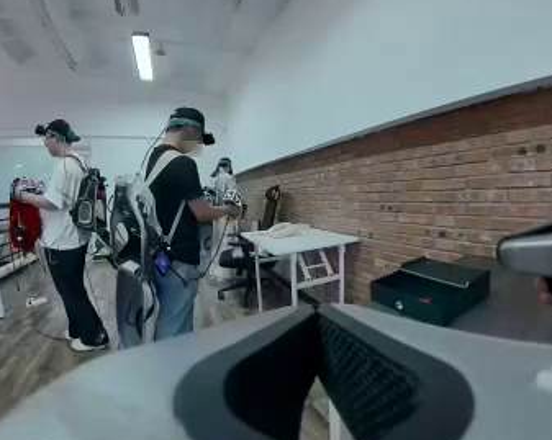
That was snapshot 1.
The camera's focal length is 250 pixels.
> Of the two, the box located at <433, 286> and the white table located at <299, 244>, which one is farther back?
white table
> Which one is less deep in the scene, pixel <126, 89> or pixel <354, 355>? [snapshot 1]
pixel <354, 355>
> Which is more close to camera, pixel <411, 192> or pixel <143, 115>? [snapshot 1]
pixel <411, 192>
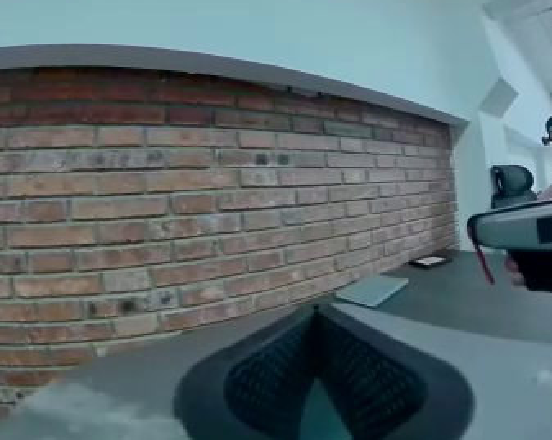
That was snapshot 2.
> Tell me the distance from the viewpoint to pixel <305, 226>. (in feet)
2.5
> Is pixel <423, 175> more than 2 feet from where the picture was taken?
yes
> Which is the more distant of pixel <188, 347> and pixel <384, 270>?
pixel <384, 270>
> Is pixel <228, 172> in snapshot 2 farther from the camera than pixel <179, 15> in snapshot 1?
no
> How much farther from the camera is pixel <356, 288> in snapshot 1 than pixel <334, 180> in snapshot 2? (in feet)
2.8
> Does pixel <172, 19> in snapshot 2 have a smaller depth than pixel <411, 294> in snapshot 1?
yes
